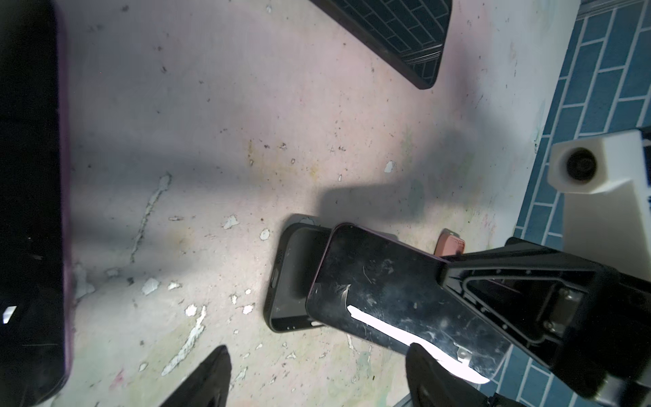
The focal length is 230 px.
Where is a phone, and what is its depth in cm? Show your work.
Pixel: (378, 295)
Opposite edges: (396, 351), (433, 255)
Size in pixels = sqrt((433 - 396)**2 + (351 - 255)**2) = 103 px
Actual size ~ 6.5 cm
Depth = focal length * actual size / size in pixels = 230 * 6.5 / 103 = 14.5 cm
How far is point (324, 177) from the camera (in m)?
0.167
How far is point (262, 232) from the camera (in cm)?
14.7
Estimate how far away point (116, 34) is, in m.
0.090
